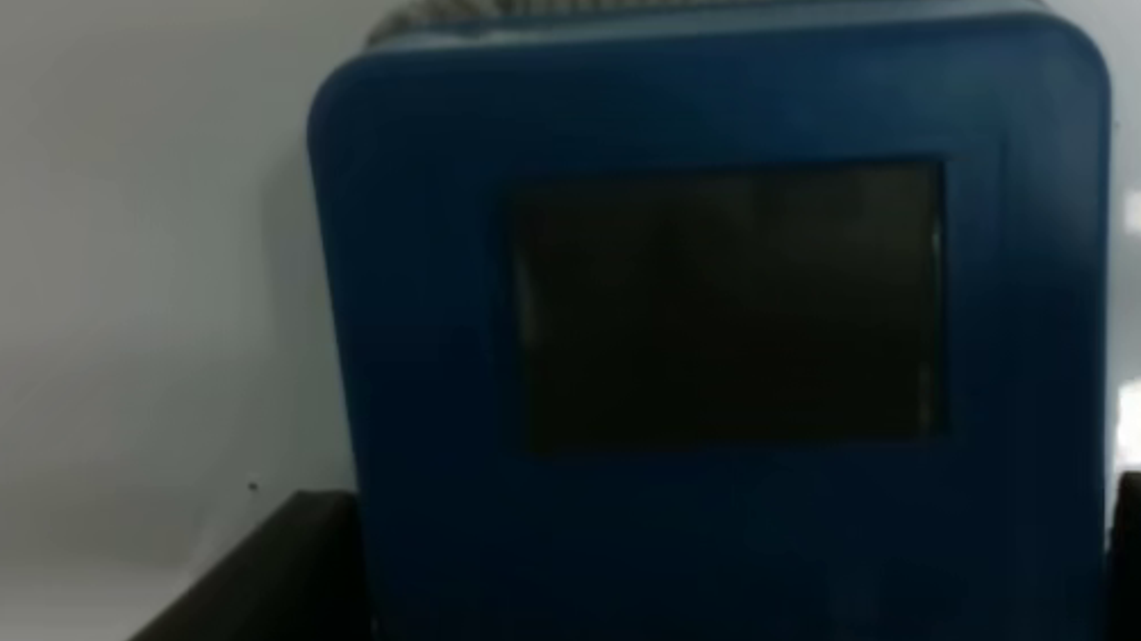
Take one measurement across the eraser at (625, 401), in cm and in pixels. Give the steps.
Real span ≈ 5.1 cm
Endpoints: (346, 401), (1103, 401)
Span in the image = 1103 − 346 = 757 px
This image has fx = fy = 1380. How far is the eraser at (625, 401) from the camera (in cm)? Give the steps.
Distance = focal length × real span / span in the image = 1380 × 5.1 / 757 = 9.3 cm
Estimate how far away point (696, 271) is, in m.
0.091
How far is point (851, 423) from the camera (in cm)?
9.3
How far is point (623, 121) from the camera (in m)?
0.088
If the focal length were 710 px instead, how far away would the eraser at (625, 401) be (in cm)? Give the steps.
Distance = focal length × real span / span in the image = 710 × 5.1 / 757 = 4.8 cm
